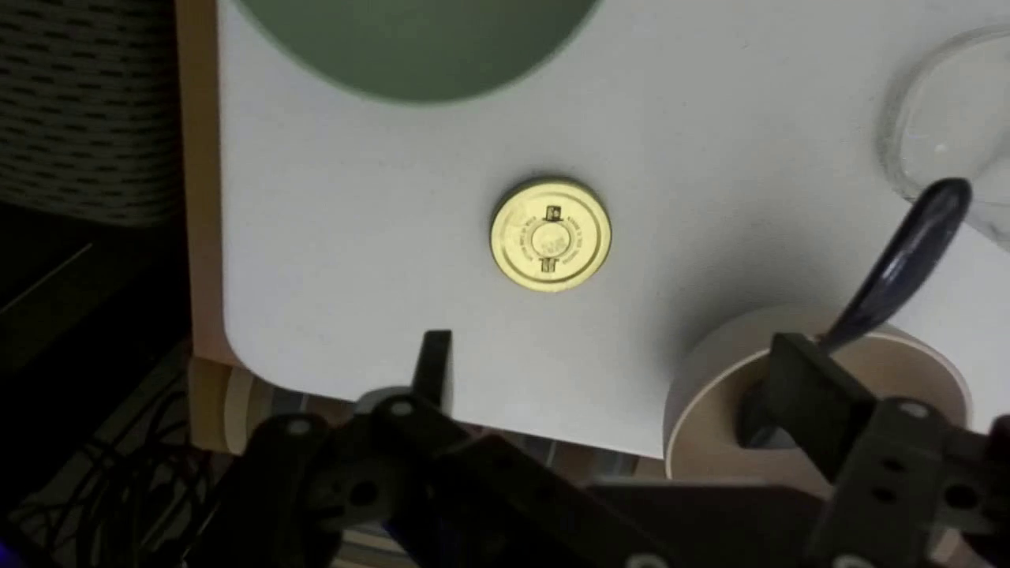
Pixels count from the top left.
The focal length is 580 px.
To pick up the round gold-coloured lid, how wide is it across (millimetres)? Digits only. 65
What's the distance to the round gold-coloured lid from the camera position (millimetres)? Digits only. 310
